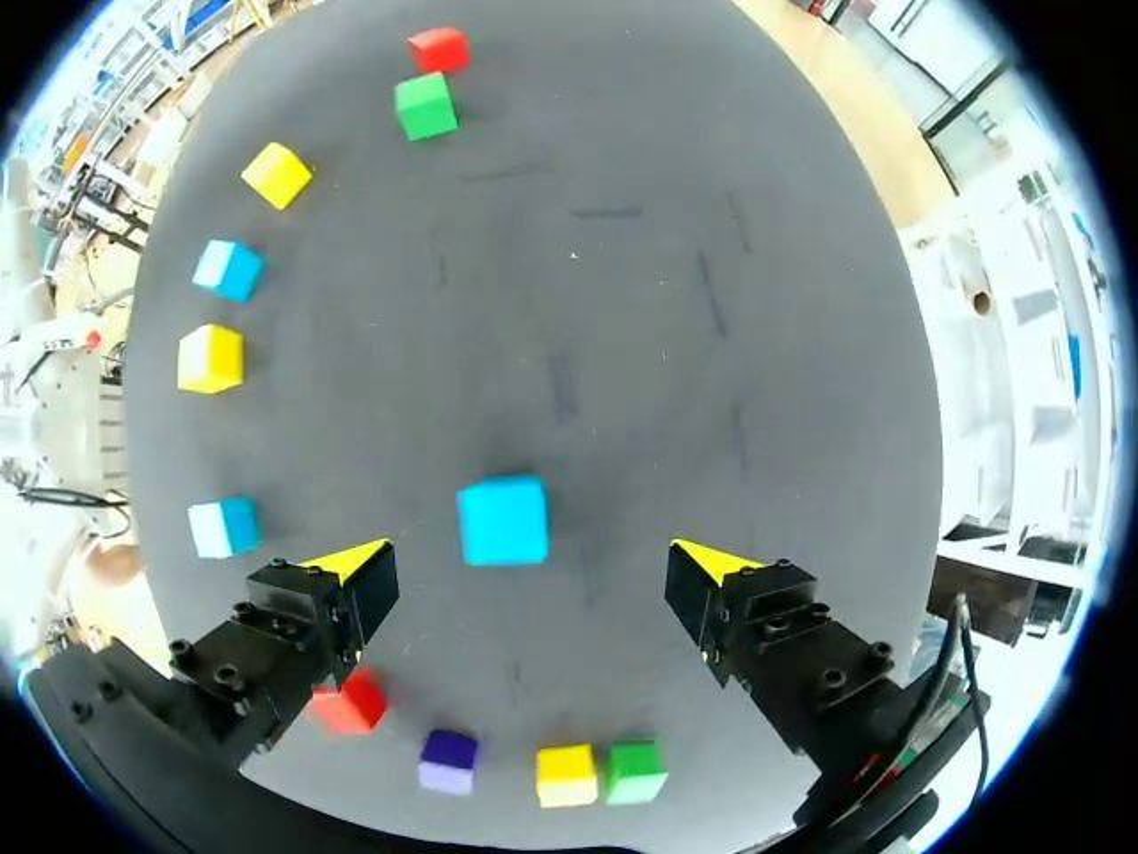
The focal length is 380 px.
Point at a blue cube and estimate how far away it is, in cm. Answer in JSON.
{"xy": [504, 523], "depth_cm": 13.5}
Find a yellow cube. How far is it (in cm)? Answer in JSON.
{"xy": [278, 173], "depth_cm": 14.9}
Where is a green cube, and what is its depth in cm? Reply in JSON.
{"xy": [424, 107], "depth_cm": 15.1}
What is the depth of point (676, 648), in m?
0.161
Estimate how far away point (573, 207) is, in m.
0.171
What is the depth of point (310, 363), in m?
0.169
